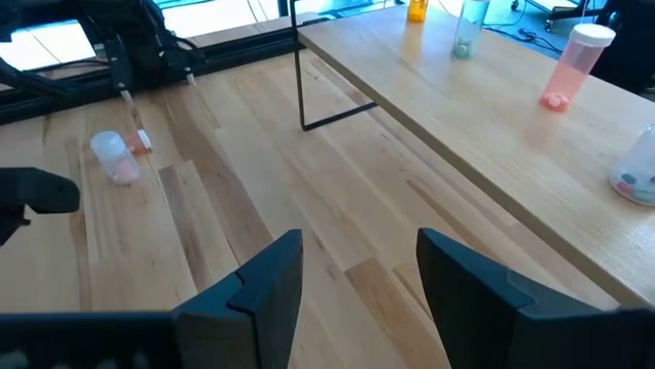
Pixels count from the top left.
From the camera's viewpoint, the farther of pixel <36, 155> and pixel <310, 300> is pixel <36, 155>.
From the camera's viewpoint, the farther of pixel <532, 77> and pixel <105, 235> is pixel <105, 235>.
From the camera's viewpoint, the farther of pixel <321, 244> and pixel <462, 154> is pixel <321, 244>.
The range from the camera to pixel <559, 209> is 20.0 cm.
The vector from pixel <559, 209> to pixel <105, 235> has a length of 42.3 cm.
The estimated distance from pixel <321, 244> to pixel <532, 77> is 26.4 cm.
